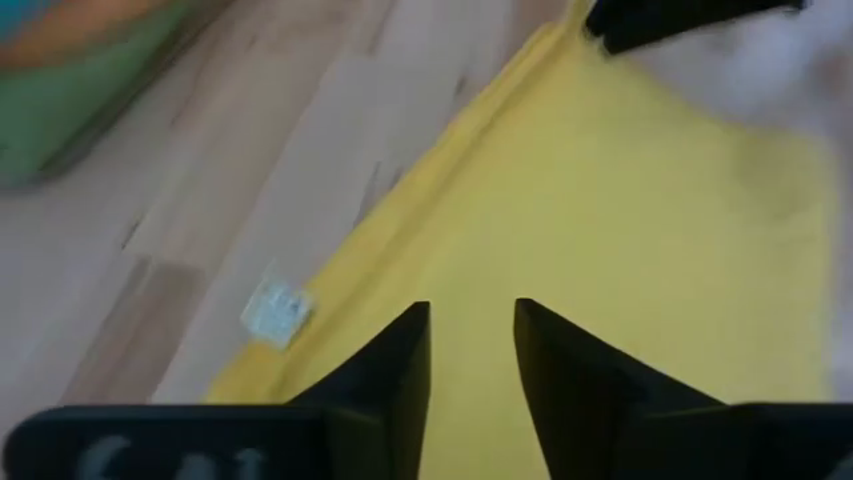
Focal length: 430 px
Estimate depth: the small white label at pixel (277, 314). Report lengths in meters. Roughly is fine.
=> Estimated at 0.17 m.
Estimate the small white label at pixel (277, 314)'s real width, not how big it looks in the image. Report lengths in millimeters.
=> Close to 24 mm.
